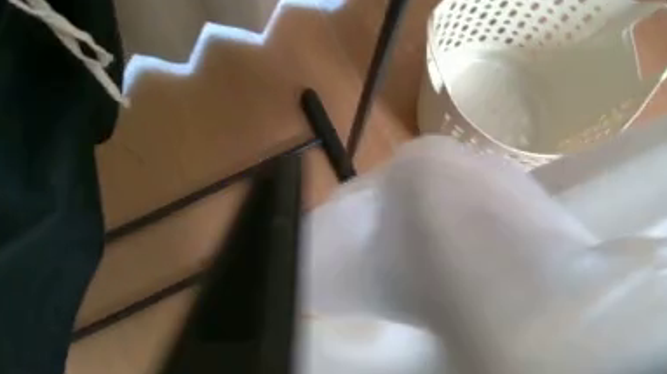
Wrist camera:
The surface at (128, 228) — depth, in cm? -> Estimated at 122.7 cm.
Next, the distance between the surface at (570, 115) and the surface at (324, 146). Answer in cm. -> Around 54.4 cm, point to point.
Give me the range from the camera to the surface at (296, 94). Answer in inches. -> Looks like 53.3 in.
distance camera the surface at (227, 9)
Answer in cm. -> Approximately 125.0 cm.
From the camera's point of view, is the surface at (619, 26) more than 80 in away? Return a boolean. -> False
